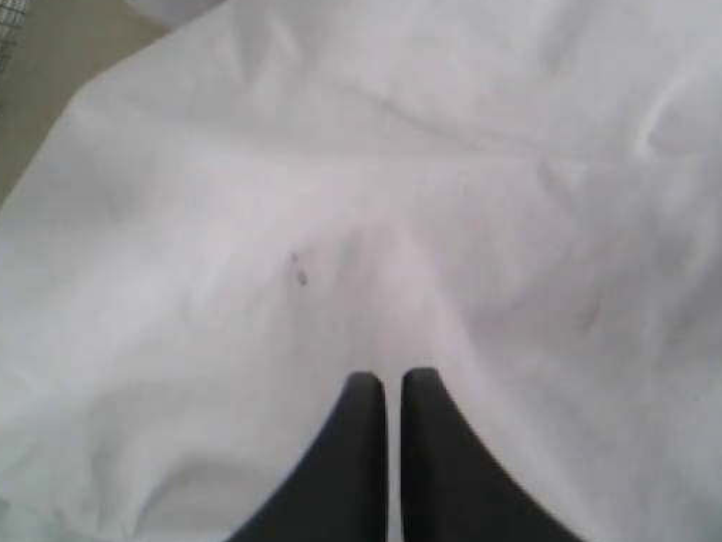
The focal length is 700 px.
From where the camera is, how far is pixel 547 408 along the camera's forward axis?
218mm

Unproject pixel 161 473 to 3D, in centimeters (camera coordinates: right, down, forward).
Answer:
(-7.5, 7.5, 27.2)

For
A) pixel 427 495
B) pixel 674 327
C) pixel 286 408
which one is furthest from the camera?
pixel 286 408

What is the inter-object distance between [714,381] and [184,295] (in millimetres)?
183

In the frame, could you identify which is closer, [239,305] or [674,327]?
[674,327]

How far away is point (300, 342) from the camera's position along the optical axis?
10.28 inches

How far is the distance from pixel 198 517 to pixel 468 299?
0.132m

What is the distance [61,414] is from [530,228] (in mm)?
186

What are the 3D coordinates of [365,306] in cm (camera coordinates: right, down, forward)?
(0.2, 1.3, 25.0)

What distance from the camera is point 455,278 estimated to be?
0.235m

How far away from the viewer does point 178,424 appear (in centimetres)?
27.5

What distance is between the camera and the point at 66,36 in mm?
327

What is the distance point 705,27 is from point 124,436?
0.246 m

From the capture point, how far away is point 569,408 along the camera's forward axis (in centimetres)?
21.5

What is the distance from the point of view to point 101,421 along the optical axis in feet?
0.903

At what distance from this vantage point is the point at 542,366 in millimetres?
220
